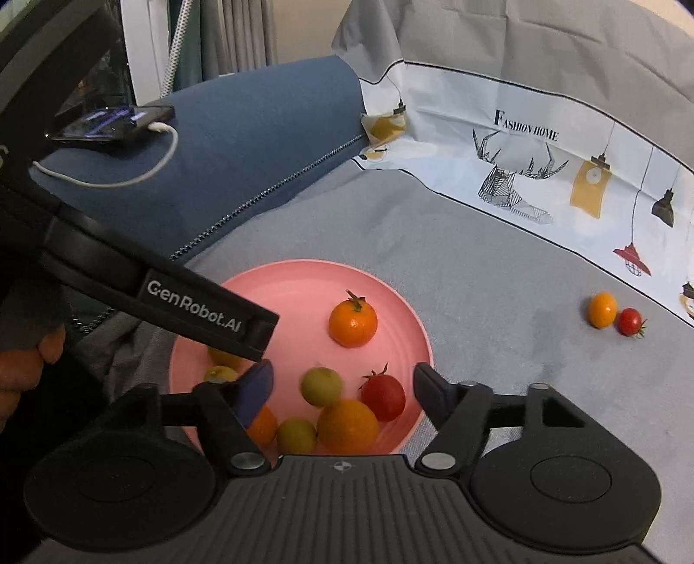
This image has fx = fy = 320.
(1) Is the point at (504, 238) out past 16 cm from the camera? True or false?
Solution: True.
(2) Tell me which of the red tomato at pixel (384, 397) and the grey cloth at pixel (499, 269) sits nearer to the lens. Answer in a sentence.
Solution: In the comparison between the red tomato at pixel (384, 397) and the grey cloth at pixel (499, 269), the closer to the camera is the red tomato.
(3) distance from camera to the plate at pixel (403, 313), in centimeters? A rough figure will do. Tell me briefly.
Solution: The depth of the plate at pixel (403, 313) is 26 cm.
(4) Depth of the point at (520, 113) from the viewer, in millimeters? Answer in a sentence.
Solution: From the viewpoint of this photo, the point at (520, 113) is 425 mm away.
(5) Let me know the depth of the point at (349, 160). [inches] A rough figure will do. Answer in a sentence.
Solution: From where the picture was taken, the point at (349, 160) is about 19 in away.
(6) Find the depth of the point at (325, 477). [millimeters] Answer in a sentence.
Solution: The point at (325, 477) has a depth from the camera of 53 mm.
